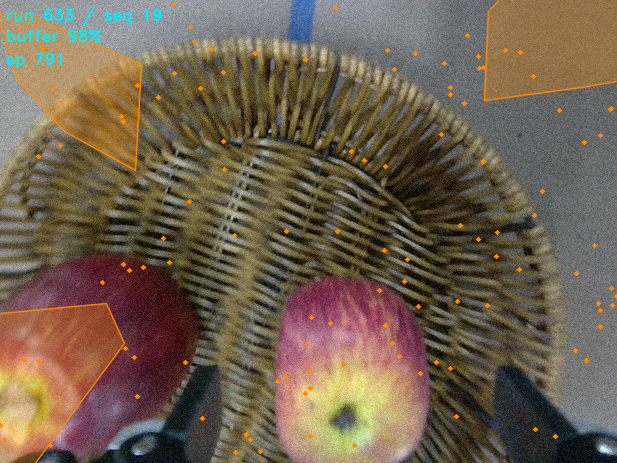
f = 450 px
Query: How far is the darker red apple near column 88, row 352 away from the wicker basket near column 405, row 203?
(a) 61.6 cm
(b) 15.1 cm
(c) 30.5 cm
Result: b
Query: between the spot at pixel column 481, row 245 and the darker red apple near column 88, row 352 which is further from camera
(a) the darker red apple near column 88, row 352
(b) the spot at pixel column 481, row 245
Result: b
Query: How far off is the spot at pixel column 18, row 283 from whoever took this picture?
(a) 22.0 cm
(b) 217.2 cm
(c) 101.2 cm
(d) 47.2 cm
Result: a
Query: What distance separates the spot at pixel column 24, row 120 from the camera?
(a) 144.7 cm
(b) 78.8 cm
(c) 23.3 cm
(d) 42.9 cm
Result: c
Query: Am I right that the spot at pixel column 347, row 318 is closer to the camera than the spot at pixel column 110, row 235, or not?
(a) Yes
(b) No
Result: a
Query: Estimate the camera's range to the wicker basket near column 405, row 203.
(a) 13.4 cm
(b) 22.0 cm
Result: b
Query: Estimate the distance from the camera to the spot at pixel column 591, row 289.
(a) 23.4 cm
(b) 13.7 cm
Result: a
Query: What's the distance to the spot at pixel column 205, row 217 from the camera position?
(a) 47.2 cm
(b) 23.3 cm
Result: b
